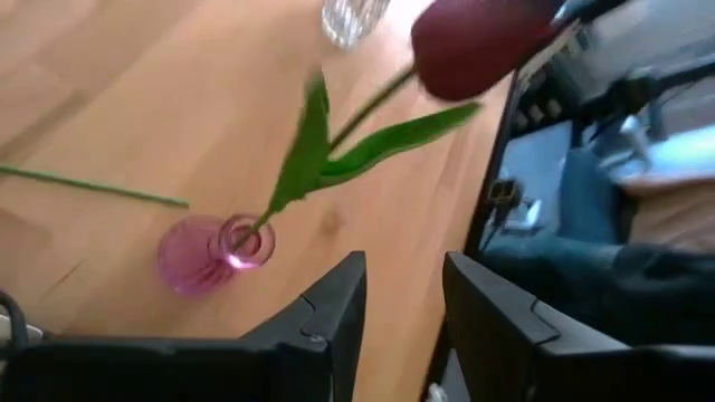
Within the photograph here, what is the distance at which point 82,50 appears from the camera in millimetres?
304

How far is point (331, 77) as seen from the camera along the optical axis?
46.1cm

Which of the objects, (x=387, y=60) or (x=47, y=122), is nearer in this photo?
(x=47, y=122)

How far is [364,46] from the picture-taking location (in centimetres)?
50.3

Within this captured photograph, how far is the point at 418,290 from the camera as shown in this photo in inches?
19.65

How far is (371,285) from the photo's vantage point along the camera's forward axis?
0.453 metres

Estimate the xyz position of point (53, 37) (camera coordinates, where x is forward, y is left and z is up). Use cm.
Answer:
(29.3, 25.2, 13.7)

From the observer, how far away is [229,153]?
1.208 ft

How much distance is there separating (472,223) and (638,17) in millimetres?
3159

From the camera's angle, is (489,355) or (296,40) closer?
(489,355)

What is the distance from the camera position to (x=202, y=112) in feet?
1.173

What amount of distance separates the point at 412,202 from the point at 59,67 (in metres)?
0.406

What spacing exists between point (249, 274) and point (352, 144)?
206 millimetres

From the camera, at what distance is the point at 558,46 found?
774mm

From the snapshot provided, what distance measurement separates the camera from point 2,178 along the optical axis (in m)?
0.264

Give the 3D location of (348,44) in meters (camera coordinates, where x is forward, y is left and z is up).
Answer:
(0.484, 0.017, 0.216)

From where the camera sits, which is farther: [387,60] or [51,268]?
[387,60]

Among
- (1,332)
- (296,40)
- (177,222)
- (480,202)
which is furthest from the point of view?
(480,202)

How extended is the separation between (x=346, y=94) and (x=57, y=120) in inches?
11.88

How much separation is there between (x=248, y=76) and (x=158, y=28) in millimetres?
92

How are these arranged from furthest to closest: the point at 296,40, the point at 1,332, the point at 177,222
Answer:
the point at 296,40
the point at 177,222
the point at 1,332

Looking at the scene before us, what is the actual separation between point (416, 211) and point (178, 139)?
31.7cm

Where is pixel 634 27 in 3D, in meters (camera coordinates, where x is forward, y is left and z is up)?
(2.726, -2.084, 1.353)
